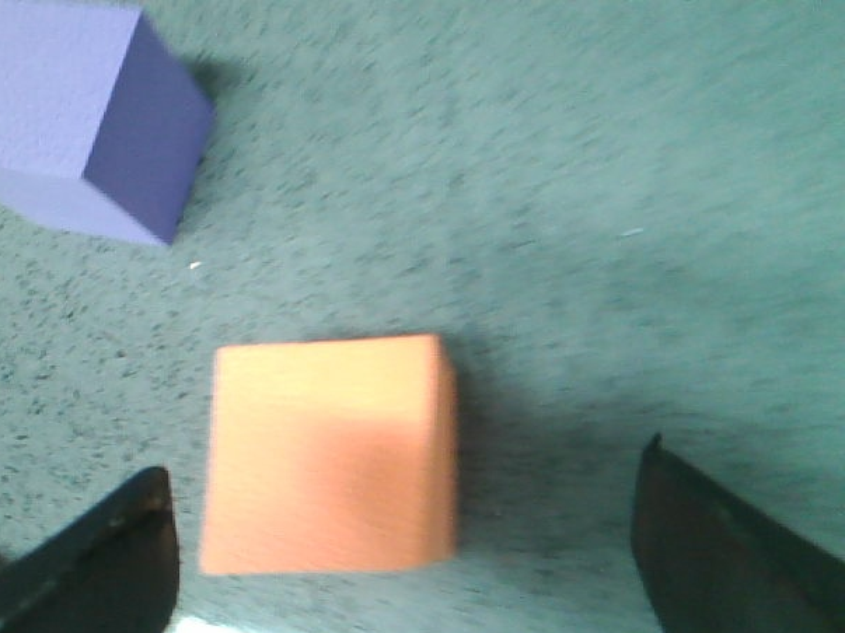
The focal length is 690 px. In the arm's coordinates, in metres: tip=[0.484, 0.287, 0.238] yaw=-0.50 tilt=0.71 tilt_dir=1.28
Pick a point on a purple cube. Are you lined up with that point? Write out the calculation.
Purple cube: at (80, 125)
Going straight down, the gripper lands at: (471, 533)
Error right in the image ≈ -0.110 m
Error up in the image ≈ 0.122 m
Image right, in the arm's axes = (cos(yaw), sin(yaw)) = (cos(-0.50), sin(-0.50)) = (0.878, -0.479)
Image up, in the arm's axes = (-sin(yaw), cos(yaw)) = (0.479, 0.878)
Move = error right * image right + error up * image up = -0.110 * (0.878, -0.479) + 0.122 * (0.479, 0.878) = (-0.038, 0.160) m
Goal = tip + move = (0.484, 0.287) + (-0.038, 0.160) = (0.446, 0.447) m
Length of the move = sqrt((-0.038)^2 + 0.160^2) = 0.164 m
Lined up (within 0.02 m)? 0.164 >= 0.02, so no
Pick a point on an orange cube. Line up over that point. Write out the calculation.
Orange cube: at (332, 479)
Going straight down, the gripper lands at: (471, 533)
Error right in the image ≈ -0.029 m
Error up in the image ≈ 0.011 m
Image right, in the arm's axes = (cos(yaw), sin(yaw)) = (cos(-0.50), sin(-0.50)) = (0.878, -0.479)
Image up, in the arm's axes = (-sin(yaw), cos(yaw)) = (0.479, 0.878)
Move = error right * image right + error up * image up = -0.029 * (0.878, -0.479) + 0.011 * (0.479, 0.878) = (-0.020, 0.024) m
Goal = tip + move = (0.484, 0.287) + (-0.020, 0.024) = (0.464, 0.311) m
Length of the move = sqrt((-0.020)^2 + 0.024^2) = 0.031 m
Lined up before moving (within 0.02 m)? 0.031 >= 0.02, so no
